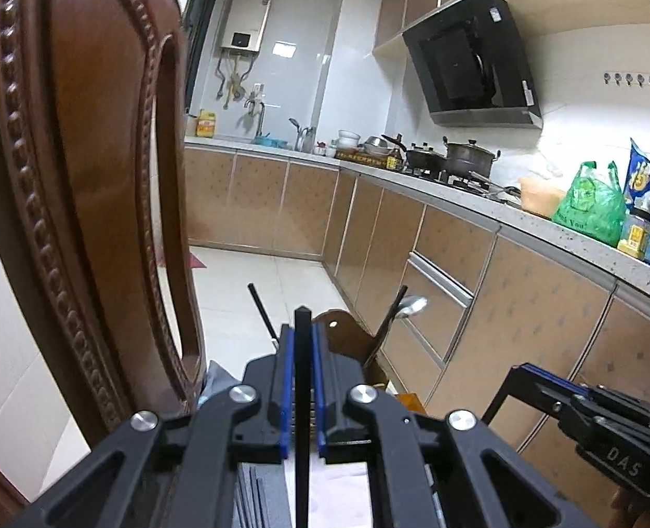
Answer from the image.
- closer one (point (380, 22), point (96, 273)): Point (96, 273)
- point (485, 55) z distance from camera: 1.2 meters
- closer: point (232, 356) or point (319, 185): Point (232, 356)
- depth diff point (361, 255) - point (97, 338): 1.6 meters
